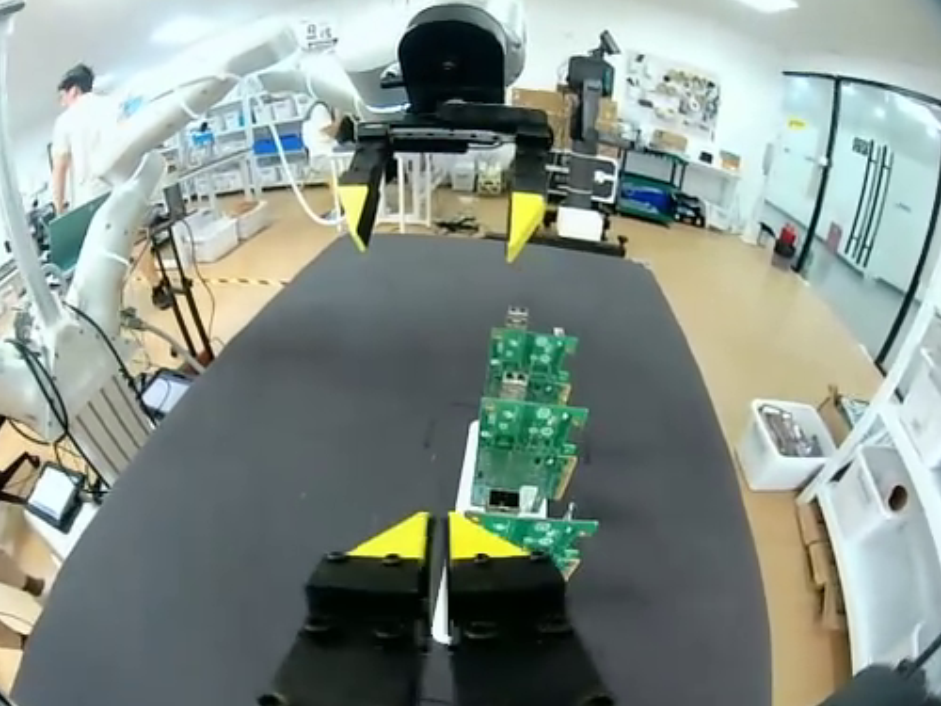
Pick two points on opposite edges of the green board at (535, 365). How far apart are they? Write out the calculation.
True size ~ 6.1 cm
Opposite edges: (488, 360), (564, 369)
Apparent size = sqrt((564 - 488)**2 + (369 - 360)**2) = 77 px
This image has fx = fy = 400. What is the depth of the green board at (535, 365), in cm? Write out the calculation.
Distance = focal length * true size / apparent size = 400 * 6.1 / 77 = 31.7 cm
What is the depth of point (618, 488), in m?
0.352
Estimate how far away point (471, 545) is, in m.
0.087
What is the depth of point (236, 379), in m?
0.463
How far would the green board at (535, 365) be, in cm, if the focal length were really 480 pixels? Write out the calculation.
Distance = focal length * true size / apparent size = 480 * 6.1 / 77 = 38.0 cm
